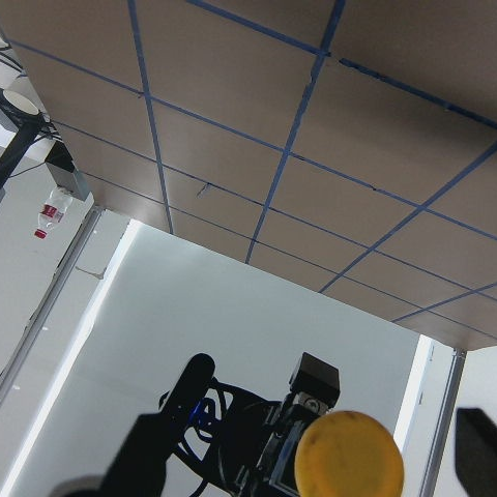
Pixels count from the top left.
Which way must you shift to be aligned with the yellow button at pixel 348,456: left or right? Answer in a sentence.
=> To line up with the yellow button at pixel 348,456, the gripper must shift right.
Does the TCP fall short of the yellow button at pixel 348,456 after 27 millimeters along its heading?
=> nope
